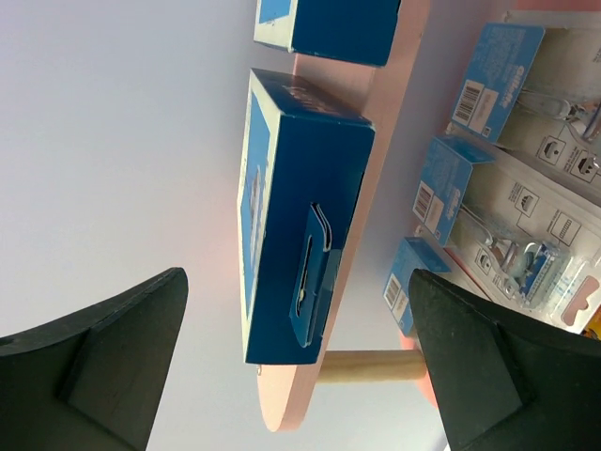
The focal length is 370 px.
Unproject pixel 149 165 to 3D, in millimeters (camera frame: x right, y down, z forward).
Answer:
(-132, -52, 327)

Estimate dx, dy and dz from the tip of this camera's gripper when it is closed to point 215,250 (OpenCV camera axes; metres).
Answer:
(-0.082, 0.008, 0.231)

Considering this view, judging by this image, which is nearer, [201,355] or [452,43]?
[452,43]

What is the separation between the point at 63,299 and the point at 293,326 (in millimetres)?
319

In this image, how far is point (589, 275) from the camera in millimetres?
214

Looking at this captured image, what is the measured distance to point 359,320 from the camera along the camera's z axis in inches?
18.15

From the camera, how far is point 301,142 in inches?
4.88

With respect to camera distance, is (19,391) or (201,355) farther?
(201,355)

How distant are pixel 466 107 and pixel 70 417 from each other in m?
0.33

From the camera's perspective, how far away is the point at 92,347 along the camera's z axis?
0.08 m

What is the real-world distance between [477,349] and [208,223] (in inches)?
12.09

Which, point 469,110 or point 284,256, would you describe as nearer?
point 284,256

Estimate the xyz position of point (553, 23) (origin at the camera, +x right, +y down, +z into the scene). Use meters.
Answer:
(0.172, -0.135, 0.247)

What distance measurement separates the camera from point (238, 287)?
40.7 centimetres

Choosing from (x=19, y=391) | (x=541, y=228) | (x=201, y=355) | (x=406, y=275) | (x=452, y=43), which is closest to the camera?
(x=19, y=391)

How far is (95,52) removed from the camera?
27.8 cm

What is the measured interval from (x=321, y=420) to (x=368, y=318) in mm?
197

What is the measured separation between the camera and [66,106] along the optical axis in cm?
29.1

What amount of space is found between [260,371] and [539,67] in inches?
12.71

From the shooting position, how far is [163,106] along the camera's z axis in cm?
30.7

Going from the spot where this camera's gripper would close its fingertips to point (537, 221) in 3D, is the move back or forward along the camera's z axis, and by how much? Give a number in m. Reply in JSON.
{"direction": "forward", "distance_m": 0.096}

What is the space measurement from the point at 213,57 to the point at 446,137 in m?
0.21

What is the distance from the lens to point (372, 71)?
0.14 m

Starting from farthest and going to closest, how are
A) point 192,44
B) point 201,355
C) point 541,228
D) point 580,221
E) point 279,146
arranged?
point 201,355, point 192,44, point 541,228, point 580,221, point 279,146

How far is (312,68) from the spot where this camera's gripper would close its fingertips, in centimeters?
14.5

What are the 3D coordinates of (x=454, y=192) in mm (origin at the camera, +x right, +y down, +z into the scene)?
(130, -27, 306)

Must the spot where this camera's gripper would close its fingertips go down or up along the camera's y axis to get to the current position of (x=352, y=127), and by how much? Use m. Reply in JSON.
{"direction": "up", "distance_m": 0.051}
